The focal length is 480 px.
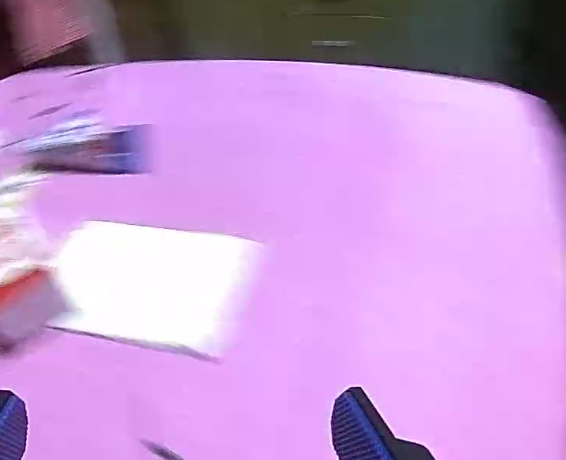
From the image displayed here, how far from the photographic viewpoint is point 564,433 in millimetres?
213

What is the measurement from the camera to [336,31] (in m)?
1.766

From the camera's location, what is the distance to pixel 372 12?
5.525ft

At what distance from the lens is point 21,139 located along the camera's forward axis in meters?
0.460

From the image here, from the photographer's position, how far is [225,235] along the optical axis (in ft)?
1.082

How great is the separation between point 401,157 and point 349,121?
0.060 metres

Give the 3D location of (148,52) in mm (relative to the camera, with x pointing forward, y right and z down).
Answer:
(1673, -480, -685)

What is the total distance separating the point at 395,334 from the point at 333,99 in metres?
0.235

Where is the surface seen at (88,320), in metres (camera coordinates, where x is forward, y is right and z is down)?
(0.283, -0.124, 0.058)

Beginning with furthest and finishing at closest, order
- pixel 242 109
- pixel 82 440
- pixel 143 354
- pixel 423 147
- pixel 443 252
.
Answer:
1. pixel 242 109
2. pixel 423 147
3. pixel 443 252
4. pixel 143 354
5. pixel 82 440

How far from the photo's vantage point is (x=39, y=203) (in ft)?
1.235

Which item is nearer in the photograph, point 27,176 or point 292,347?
point 292,347

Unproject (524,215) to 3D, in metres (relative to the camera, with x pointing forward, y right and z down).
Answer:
(0.325, 0.183, -0.015)

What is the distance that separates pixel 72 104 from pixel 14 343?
1.005 ft

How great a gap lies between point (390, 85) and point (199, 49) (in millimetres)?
1657

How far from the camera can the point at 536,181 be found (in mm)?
349

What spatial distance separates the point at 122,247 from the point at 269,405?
6.42 inches

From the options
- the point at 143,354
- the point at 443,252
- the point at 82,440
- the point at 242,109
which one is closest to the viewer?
the point at 82,440

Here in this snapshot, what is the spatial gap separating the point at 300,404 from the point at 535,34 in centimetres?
138.2

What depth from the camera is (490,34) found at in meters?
1.588

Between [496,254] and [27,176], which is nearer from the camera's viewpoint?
[496,254]

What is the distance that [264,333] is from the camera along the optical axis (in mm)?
272

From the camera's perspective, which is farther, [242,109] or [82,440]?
[242,109]
